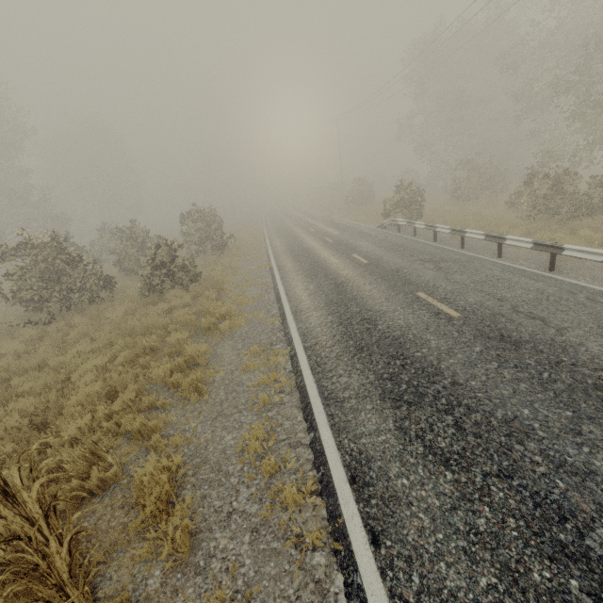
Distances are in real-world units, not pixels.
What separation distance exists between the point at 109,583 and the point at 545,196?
1829 cm

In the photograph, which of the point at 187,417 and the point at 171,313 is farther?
the point at 171,313

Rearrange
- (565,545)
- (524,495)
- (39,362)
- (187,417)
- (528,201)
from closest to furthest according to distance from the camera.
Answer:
(565,545), (524,495), (187,417), (39,362), (528,201)

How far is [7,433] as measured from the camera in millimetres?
5703

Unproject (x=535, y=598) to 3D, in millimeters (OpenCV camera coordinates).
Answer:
(1866, 2369, 2402)

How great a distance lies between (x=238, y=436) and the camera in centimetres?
489

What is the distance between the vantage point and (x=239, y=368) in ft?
22.4

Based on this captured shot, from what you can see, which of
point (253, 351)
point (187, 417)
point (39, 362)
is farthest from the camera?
point (39, 362)

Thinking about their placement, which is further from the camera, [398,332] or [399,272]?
[399,272]

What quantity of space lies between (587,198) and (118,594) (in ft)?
59.8

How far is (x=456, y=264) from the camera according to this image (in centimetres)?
1032

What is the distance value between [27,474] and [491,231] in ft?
56.4

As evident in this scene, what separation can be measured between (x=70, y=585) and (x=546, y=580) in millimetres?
4168

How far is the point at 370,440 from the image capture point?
4.14m

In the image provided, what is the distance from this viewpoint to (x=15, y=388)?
7.57 meters

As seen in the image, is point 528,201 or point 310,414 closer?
point 310,414

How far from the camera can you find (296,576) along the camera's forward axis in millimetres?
2947

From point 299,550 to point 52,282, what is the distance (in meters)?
13.4

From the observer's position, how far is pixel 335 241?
57.4 feet

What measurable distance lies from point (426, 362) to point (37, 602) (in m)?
5.57

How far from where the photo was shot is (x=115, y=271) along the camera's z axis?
820 inches
